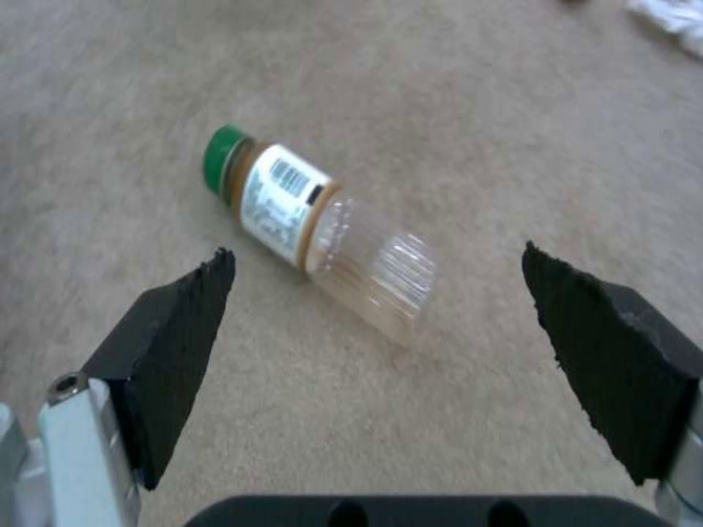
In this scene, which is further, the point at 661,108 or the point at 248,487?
the point at 661,108

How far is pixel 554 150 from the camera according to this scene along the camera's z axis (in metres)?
0.34

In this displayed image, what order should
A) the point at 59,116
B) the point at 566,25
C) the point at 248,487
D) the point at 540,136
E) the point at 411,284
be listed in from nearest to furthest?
1. the point at 248,487
2. the point at 411,284
3. the point at 59,116
4. the point at 540,136
5. the point at 566,25

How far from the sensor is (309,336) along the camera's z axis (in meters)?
0.24

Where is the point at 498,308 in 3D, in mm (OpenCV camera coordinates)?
(107, 25, 262)

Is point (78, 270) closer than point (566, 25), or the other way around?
point (78, 270)

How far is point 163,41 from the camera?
335 mm

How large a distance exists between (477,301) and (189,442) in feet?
0.66

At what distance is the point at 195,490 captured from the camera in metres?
0.20

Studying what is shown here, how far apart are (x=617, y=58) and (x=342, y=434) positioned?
1.479 feet

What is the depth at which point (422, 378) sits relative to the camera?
23.5 cm

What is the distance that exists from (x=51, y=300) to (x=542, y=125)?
417 mm

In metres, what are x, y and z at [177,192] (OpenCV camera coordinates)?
(-0.135, -0.041, 0.273)

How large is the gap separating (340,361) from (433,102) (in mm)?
216

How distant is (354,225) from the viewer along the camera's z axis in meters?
0.24

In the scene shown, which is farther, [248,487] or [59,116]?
[59,116]

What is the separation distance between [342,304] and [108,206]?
0.595 feet

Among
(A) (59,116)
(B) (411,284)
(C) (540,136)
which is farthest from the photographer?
(C) (540,136)

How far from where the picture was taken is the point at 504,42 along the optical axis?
15.64 inches

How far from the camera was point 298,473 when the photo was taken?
20.4 cm

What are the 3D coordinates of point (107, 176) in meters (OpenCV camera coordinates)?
(-0.189, -0.051, 0.271)

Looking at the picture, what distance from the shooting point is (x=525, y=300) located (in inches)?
10.53

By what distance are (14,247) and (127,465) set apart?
254 millimetres
